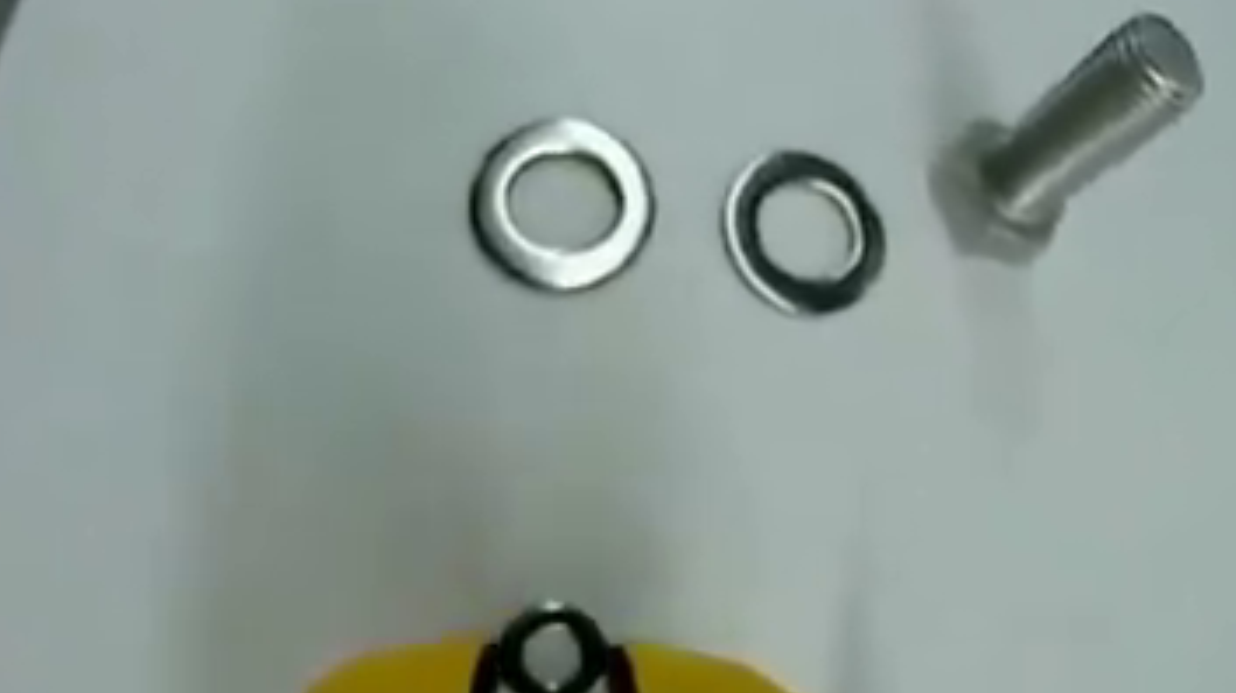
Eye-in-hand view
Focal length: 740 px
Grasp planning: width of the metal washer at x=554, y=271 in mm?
35 mm or so.

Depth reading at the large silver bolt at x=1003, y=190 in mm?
The camera is 130 mm from the large silver bolt at x=1003, y=190.

